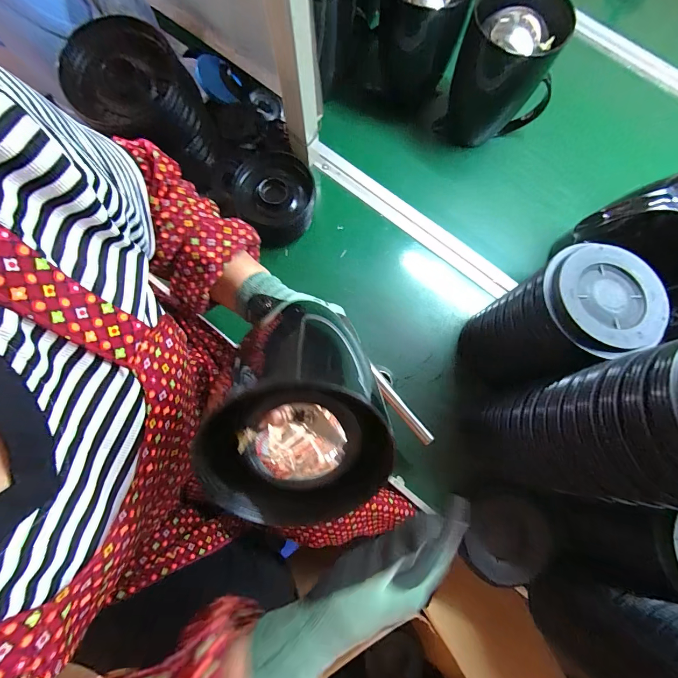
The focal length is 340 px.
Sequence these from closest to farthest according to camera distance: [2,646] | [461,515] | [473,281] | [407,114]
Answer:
[2,646] < [461,515] < [473,281] < [407,114]

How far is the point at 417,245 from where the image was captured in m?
0.570

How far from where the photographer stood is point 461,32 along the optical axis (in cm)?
49.5

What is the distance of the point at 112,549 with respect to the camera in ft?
0.809

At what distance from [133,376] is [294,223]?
35.8 centimetres

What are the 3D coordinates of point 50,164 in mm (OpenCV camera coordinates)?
(-165, -100, 195)

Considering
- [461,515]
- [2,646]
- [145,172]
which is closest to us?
[2,646]

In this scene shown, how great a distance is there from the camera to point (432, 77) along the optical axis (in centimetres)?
60.2

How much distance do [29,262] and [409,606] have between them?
351 millimetres

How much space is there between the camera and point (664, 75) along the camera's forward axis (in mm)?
636

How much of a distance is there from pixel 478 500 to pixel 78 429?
0.474 m

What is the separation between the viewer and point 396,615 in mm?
263

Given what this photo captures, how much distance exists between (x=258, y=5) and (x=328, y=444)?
21.30 inches

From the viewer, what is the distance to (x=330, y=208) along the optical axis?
584 millimetres

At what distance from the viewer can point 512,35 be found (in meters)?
0.470

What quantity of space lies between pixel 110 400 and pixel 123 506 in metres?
0.079

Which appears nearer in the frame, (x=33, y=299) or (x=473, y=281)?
(x=33, y=299)

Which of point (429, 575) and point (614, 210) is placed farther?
point (614, 210)

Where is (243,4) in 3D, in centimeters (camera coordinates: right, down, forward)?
(-12.8, -44.9, 45.7)

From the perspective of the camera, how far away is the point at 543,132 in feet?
1.957

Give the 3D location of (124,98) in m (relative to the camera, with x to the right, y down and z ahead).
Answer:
(-0.281, -0.314, 0.445)

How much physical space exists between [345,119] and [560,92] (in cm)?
38.0

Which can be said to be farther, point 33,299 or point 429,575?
point 429,575
